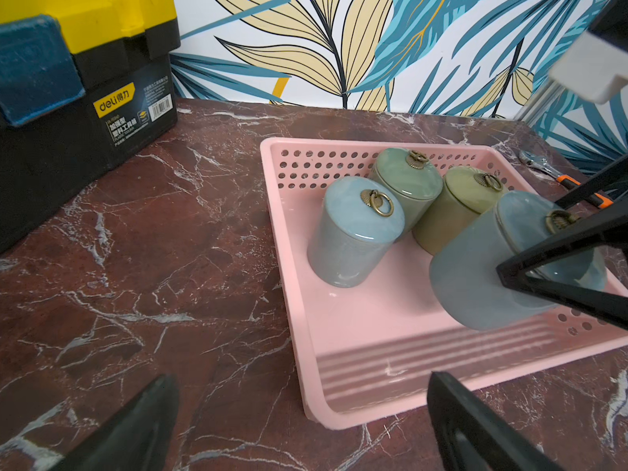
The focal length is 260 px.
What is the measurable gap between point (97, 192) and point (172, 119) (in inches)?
5.79

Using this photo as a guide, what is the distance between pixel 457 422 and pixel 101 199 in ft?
1.208

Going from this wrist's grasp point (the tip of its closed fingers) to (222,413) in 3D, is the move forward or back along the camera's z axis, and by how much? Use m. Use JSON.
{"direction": "forward", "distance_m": 0.112}

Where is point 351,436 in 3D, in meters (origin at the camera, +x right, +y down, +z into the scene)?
(0.031, 0.156, 0.221)

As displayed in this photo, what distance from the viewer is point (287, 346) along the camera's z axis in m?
0.249

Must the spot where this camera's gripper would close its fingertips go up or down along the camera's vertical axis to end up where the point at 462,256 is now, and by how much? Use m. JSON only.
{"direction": "up", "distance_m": 0.034}

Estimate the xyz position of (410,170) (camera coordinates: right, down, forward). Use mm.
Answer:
(105, -66, 293)

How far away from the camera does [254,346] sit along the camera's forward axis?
0.242 metres

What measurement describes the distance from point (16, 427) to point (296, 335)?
0.206m

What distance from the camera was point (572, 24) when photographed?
1.947 feet

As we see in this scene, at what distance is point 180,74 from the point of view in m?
0.439

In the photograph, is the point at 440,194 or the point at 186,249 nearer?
the point at 186,249

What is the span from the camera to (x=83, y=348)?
0.687 feet

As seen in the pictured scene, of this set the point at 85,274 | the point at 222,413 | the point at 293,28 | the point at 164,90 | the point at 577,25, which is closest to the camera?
the point at 222,413

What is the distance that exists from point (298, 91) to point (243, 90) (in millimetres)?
107

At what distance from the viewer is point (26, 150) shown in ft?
0.710

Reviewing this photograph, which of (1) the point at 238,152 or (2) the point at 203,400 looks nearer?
(2) the point at 203,400

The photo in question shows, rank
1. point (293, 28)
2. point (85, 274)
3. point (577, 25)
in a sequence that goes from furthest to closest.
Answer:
point (577, 25) > point (293, 28) > point (85, 274)

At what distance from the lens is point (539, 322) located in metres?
0.332

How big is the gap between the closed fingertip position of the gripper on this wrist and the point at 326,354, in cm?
16.7

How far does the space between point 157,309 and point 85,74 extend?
0.692 ft

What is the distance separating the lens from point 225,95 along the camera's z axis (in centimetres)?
48.4

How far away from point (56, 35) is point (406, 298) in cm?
39.3

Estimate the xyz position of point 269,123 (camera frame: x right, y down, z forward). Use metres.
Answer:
(-0.078, -0.181, 0.452)

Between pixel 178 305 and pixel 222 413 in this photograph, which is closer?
pixel 222 413

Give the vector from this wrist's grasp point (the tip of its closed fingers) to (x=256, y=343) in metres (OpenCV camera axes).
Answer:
(-0.050, 0.044, 0.149)

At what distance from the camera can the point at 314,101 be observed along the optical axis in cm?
54.5
